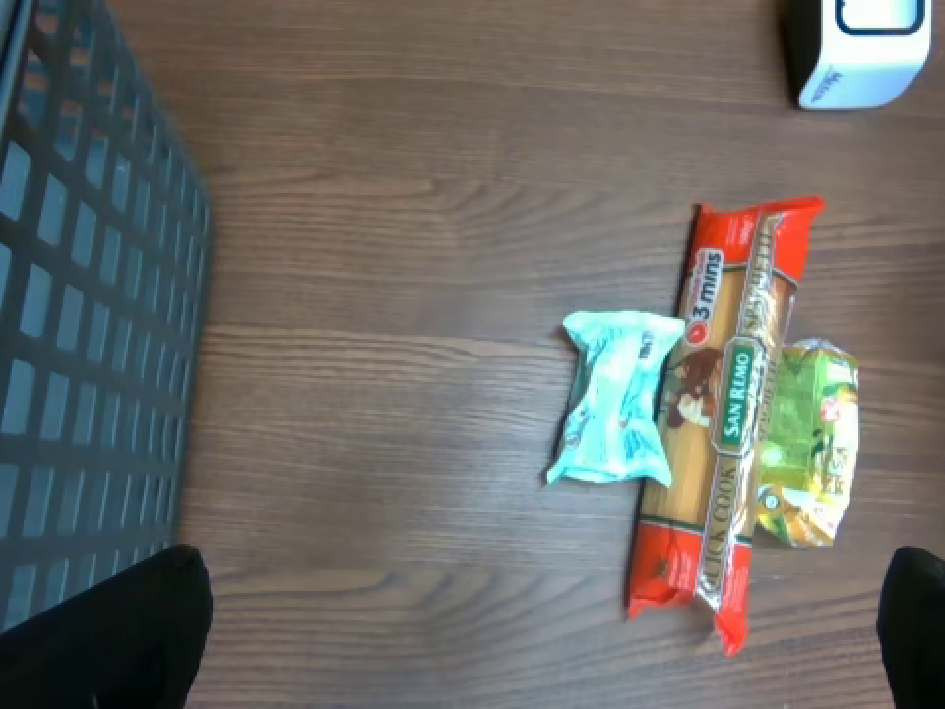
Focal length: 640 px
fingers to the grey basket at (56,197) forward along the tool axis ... 0.184m.
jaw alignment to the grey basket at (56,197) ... Left: 0.193m / up: 0.018m.
